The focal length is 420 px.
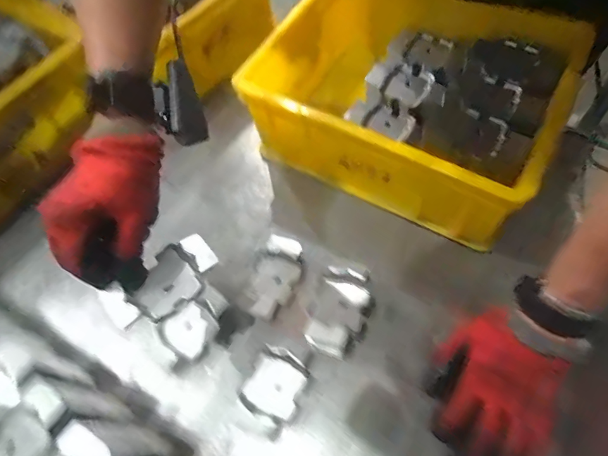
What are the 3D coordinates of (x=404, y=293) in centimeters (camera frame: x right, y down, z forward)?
(11.2, 7.2, 46.0)

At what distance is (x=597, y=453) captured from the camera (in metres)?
0.282

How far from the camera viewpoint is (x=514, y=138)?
1.372 feet

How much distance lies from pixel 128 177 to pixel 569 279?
0.356 m

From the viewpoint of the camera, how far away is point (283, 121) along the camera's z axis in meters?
0.484

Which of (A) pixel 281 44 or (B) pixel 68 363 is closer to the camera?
(B) pixel 68 363

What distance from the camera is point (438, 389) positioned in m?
0.392

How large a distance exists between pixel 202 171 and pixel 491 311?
385 mm

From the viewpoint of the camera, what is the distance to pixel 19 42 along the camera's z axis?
0.508 meters

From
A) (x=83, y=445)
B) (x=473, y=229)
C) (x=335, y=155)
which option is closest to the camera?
(x=83, y=445)

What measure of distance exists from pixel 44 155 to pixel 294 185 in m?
0.343

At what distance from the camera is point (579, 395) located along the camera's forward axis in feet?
1.054

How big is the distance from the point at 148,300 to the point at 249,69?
0.275m

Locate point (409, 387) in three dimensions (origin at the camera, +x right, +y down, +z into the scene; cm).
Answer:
(10.4, 15.5, 40.6)

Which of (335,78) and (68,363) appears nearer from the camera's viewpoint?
(68,363)

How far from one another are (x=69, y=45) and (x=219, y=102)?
0.189 metres

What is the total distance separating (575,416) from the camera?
314 millimetres

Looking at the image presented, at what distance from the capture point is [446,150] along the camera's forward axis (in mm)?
436

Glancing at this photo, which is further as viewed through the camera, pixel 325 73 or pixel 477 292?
pixel 325 73

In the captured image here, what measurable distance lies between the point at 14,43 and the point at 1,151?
5.04 inches

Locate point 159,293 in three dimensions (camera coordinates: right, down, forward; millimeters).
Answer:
(-120, 55, 362)

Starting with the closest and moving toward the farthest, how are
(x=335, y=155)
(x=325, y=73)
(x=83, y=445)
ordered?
1. (x=83, y=445)
2. (x=335, y=155)
3. (x=325, y=73)

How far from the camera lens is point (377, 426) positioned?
395 millimetres
